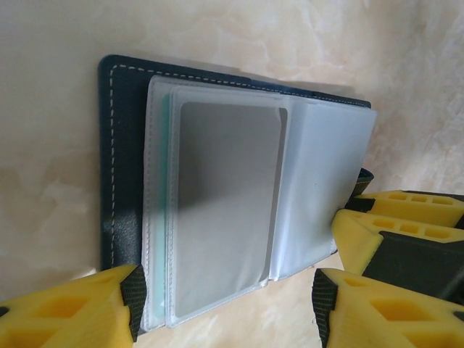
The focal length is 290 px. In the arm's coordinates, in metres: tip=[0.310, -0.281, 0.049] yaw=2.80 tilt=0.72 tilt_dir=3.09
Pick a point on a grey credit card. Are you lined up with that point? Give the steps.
Grey credit card: at (225, 210)
Going straight down, the gripper lands at: (191, 252)
Gap right in the image ≈ 0.017 m
Gap up in the image ≈ 0.014 m
Image right, in the arm's axes = (cos(yaw), sin(yaw)) = (cos(2.80), sin(2.80)) = (-0.942, 0.335)
Image up, in the arm's axes = (-sin(yaw), cos(yaw)) = (-0.335, -0.942)
Move = gap right · image right + gap up · image up = 0.017 · (-0.942, 0.335) + 0.014 · (-0.335, -0.942) = (-0.021, -0.007) m
Target = tip + move = (0.310, -0.281) + (-0.021, -0.007) = (0.289, -0.288) m
Distance to move = √((-0.021)² + (-0.007)²) = 0.022 m
Lined up (within 0.02 m)? 0.022 ≥ 0.02, so no
